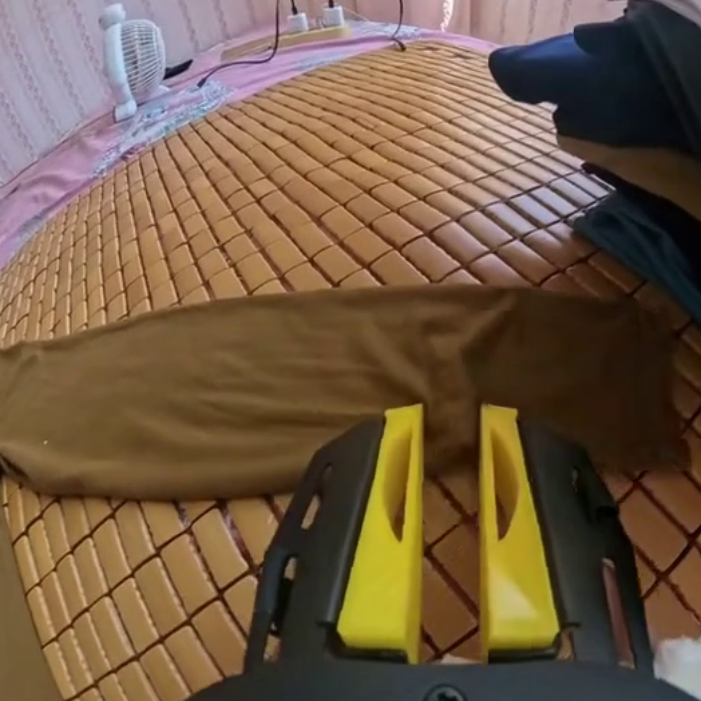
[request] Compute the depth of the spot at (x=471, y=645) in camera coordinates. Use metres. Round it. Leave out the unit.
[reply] 0.14
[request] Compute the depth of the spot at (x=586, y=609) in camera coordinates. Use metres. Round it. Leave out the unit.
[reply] 0.05
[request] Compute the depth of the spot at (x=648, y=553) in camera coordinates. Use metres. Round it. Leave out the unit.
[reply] 0.13
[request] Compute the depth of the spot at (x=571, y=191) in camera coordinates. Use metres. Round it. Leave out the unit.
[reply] 0.30
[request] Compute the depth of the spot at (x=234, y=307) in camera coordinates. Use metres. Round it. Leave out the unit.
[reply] 0.29
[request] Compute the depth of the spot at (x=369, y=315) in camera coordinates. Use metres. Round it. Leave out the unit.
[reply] 0.25
